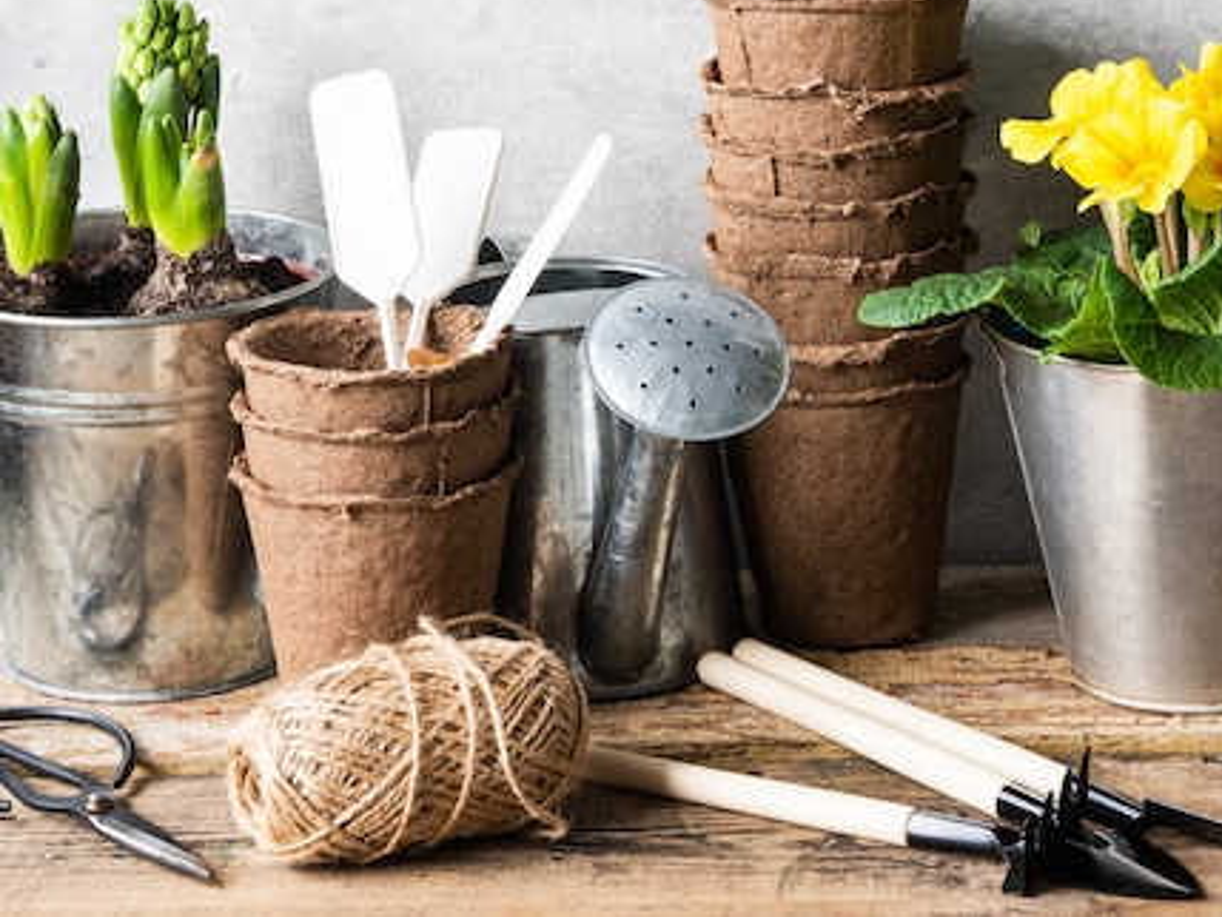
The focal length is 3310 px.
[request] What is the distance between the camera and the stack of peat pot at x=813, y=252 in metres? Tell me briefly.
[reply] Its depth is about 1.003 metres.
[request] Tell me the distance from the viewpoint to the white plastic marker at x=366, y=192. I need it in metres. Tell me briefly.
[reply] Around 0.973 metres.
[request] Estimate how far from the lens the brown fiber pot at x=371, y=565 is. I need it in metres. Tell me briefly.
[reply] Its depth is about 0.923 metres.
[request] From this vantage point, how far off is the metal watering can at x=591, y=494 in metres? Tell me briefly.
[reply] The metal watering can at x=591, y=494 sits about 0.980 metres away.
[request] Checking: how far is pixel x=1109, y=115 from my camera right now in metres? Tell me briefly.
[reply] Its depth is about 0.932 metres.
